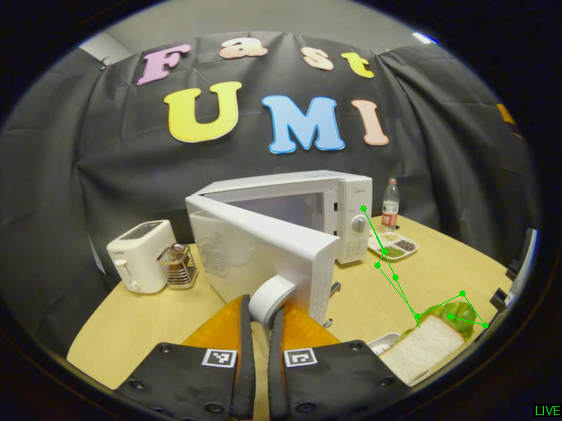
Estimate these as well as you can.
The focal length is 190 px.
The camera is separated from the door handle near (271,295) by 4.6 in.
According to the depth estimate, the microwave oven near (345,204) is 17.4 in from the camera.
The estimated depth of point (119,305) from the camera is 11.9 in.
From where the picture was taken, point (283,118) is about 29.4 in away.
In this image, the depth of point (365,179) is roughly 16.8 in.
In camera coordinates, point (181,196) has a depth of 27.6 in.
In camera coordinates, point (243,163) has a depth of 29.6 in.
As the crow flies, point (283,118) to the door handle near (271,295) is 32.5 in.
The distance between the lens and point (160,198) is 26.5 in.
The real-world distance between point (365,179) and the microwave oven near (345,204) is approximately 3.5 in.
